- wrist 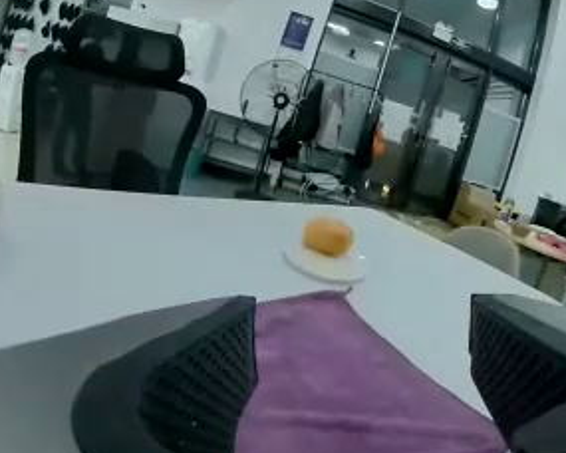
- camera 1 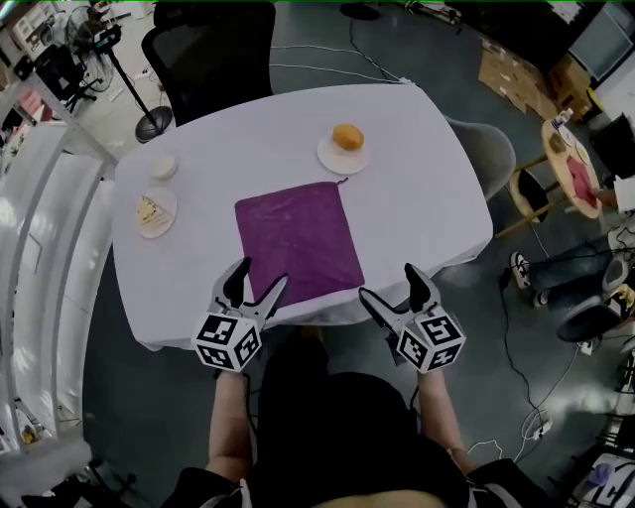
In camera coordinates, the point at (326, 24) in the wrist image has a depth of 10.4 ft.
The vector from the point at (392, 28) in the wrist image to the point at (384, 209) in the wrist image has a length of 8.4 ft.
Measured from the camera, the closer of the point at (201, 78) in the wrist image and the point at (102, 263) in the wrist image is the point at (102, 263) in the wrist image.
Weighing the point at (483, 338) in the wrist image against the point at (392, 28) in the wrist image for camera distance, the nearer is the point at (483, 338) in the wrist image.
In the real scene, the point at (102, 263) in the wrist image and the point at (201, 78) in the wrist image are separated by 10.7 ft, point to point.
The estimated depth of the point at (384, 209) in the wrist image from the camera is 13.3 ft.
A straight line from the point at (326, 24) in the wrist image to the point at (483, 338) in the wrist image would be 13.2 ft long.
